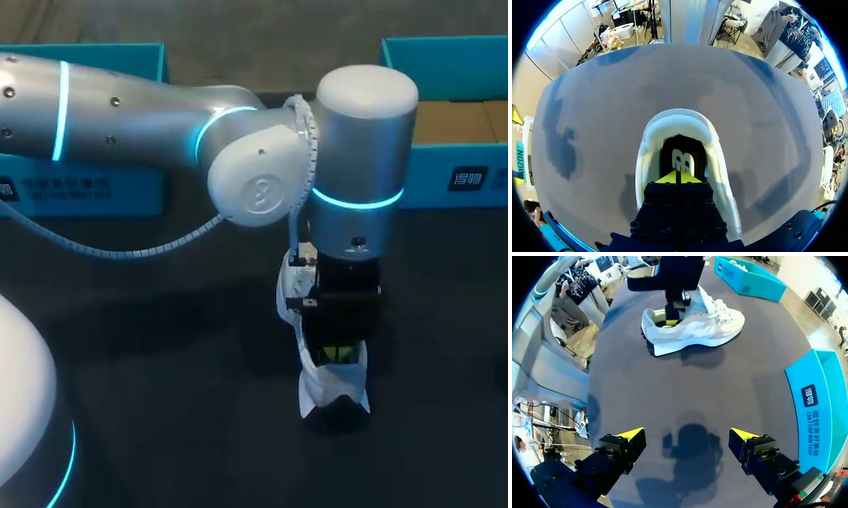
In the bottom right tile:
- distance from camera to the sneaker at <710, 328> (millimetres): 253
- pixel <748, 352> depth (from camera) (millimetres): 291
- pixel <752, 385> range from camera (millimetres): 260
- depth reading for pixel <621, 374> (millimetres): 309
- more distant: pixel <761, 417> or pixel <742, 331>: pixel <742, 331>
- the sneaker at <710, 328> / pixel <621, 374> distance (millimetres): 268
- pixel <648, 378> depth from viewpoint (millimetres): 295
